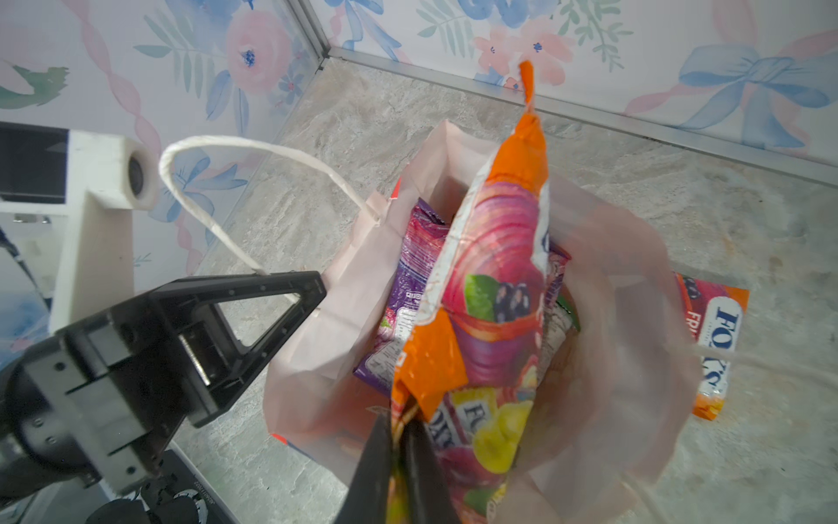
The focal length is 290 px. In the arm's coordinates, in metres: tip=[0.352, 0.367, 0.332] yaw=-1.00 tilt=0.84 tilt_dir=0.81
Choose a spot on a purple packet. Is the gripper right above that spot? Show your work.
Purple packet: pixel (426, 233)
Spot straight below the gripper: (456, 385)
Gap right in the picture ≈ 0.002 m
Gap up in the picture ≈ 0.100 m
Picture right, in the arm's axes = (cos(yaw), sin(yaw)) = (cos(-1.00), sin(-1.00)) = (0.540, -0.841)
Picture up, in the arm's axes = (-sin(yaw), cos(yaw)) = (0.841, 0.540)
Move = gap right * picture right + gap up * picture up = 0.002 * (0.540, -0.841) + 0.100 * (0.841, 0.540) = (0.085, 0.052) m
Target = tip + move = (0.352, 0.367) + (0.085, 0.052) = (0.437, 0.419) m
Length of the move = sqrt(0.085^2 + 0.052^2) = 0.100 m
Lined up (within 0.02 m)? 0.100 >= 0.02, so no
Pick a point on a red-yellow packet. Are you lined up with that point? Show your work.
Red-yellow packet: pixel (714, 302)
Spot straight below the gripper: (456, 385)
Gap right in the picture ≈ 0.277 m
Gap up in the picture ≈ 0.078 m
Picture right, in the arm's axes = (cos(yaw), sin(yaw)) = (cos(-1.00), sin(-1.00)) = (0.540, -0.841)
Picture up, in the arm's axes = (-sin(yaw), cos(yaw)) = (0.841, 0.540)
Move = gap right * picture right + gap up * picture up = 0.277 * (0.540, -0.841) + 0.078 * (0.841, 0.540) = (0.215, -0.191) m
Target = tip + move = (0.352, 0.367) + (0.215, -0.191) = (0.567, 0.176) m
Length of the move = sqrt(0.215^2 + (-0.191)^2) = 0.288 m
Lined up (within 0.02 m)? 0.288 >= 0.02, so no
